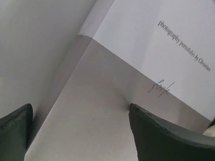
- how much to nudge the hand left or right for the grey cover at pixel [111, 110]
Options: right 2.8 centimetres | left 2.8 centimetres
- right 2.8 centimetres
